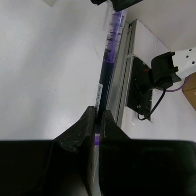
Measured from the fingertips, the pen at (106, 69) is 3.8 centimetres away.
